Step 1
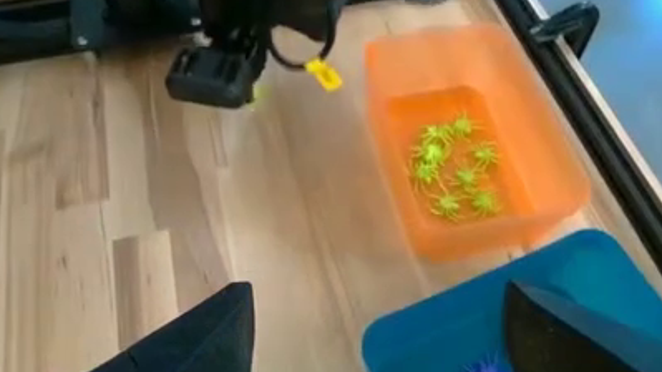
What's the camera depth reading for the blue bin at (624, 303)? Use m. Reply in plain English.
From the viewpoint of this photo, the blue bin at (624, 303) is 0.353 meters away.
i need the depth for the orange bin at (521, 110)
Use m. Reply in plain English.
The distance from the camera to the orange bin at (521, 110) is 0.471 meters.
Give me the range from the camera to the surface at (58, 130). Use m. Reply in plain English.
In camera coordinates, the surface at (58, 130) has a depth of 0.483 meters.
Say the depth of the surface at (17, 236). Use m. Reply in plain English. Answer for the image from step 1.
From where the picture was taken, the surface at (17, 236) is about 0.424 meters away.
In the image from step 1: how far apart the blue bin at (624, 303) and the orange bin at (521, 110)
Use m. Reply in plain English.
The real-world distance between the blue bin at (624, 303) and the orange bin at (521, 110) is approximately 0.188 meters.
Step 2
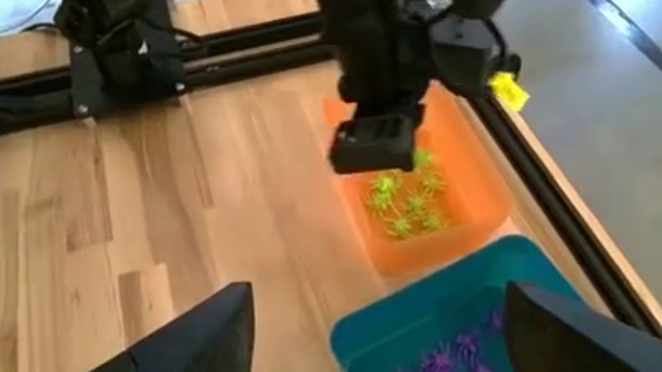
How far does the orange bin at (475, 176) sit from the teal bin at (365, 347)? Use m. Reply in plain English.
distance from the teal bin at (365, 347) to the orange bin at (475, 176) is roughly 0.211 meters
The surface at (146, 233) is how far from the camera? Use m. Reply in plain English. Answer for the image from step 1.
Measured from the camera, the surface at (146, 233) is 0.427 meters away.
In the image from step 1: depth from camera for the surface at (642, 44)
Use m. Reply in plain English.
The surface at (642, 44) sits 1.783 meters from the camera.
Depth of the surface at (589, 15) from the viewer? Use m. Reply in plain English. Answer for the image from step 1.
From where the picture was taken, the surface at (589, 15) is about 0.519 meters away.
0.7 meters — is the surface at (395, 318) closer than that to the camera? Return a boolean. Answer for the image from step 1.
true
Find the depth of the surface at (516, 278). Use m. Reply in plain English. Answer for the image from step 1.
Seen from the camera, the surface at (516, 278) lies at a depth of 0.363 meters.
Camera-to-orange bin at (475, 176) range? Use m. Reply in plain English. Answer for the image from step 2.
Relative to the camera, the orange bin at (475, 176) sits at a depth of 0.540 meters.
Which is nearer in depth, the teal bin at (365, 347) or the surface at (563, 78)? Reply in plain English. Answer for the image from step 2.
Between the surface at (563, 78) and the teal bin at (365, 347), the nearer to the camera turns out to be the teal bin at (365, 347).
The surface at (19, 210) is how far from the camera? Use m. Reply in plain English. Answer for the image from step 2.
The estimated depth of the surface at (19, 210) from the camera is 0.539 meters.
